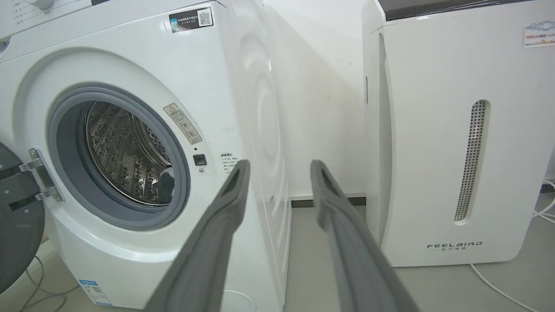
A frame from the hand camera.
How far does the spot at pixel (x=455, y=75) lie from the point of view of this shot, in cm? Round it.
Its depth is about 42 centimetres.
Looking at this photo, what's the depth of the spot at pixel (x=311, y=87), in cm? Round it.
Maybe 80 centimetres.
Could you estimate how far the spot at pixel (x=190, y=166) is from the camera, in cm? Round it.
It's 42 centimetres away.
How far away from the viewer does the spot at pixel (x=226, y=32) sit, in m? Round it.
Estimated at 0.33 metres.
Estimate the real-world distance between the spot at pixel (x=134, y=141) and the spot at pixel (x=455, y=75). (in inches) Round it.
Somewhere around 31 inches.
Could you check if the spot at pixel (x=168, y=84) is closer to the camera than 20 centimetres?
No.
